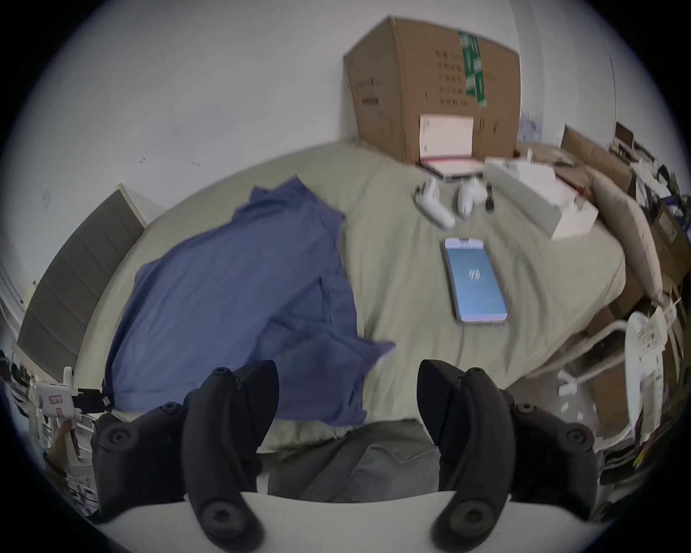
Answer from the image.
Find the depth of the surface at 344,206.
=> Roughly 0.425 m.
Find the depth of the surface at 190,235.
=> Roughly 0.515 m.
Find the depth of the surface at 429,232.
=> Roughly 0.332 m.
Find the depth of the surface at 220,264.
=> Roughly 0.370 m.
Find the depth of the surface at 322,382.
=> Roughly 0.190 m.
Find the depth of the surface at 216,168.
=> Roughly 0.896 m.
